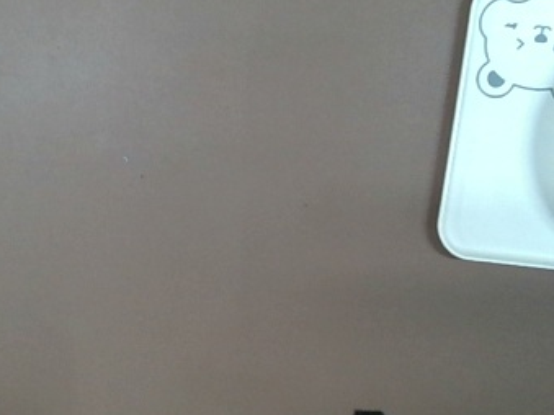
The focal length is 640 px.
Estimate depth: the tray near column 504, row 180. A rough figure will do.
63 centimetres
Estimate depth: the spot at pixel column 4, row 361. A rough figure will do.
63 centimetres
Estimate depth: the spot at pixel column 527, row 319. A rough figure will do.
65 centimetres
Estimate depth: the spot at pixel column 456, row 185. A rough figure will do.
63 centimetres
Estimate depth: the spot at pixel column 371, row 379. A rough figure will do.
65 centimetres
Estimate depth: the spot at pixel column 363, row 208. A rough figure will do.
63 centimetres
